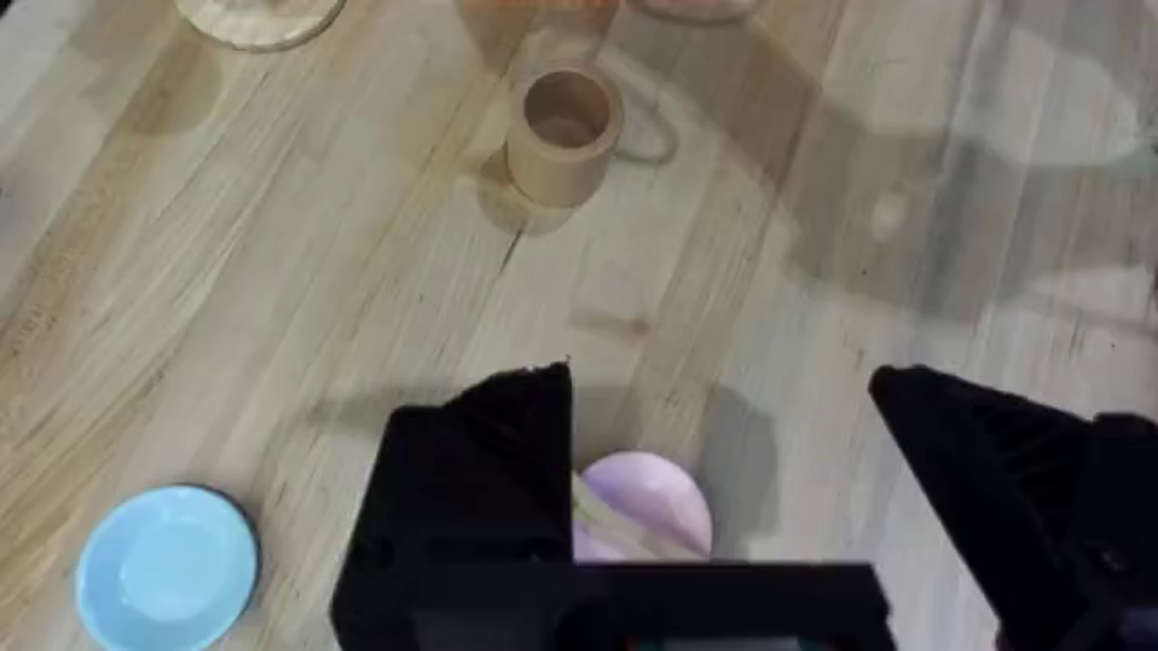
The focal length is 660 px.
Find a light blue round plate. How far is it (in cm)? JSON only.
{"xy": [167, 568], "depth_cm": 31.4}
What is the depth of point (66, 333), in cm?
33.6
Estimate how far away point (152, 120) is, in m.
0.366
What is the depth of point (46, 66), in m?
0.366
